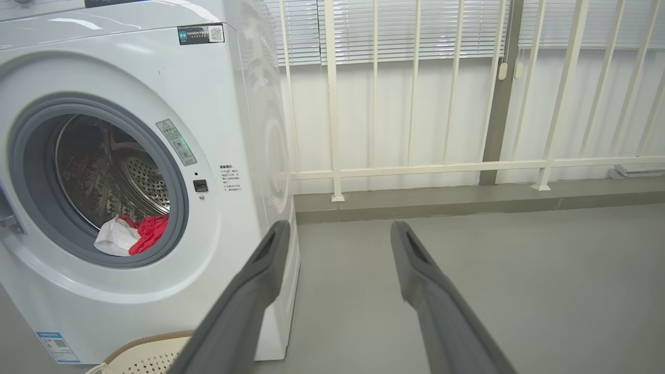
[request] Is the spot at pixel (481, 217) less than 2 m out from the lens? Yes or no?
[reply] Yes.
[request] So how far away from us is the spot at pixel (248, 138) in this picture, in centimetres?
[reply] 42.6 cm.
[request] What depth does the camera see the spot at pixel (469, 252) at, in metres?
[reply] 0.952 m.
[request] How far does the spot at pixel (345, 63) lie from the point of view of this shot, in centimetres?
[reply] 113.4 cm.
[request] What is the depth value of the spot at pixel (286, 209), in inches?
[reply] 28.4 in.
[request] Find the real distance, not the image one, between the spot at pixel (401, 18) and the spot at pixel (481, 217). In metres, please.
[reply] 0.963 m.
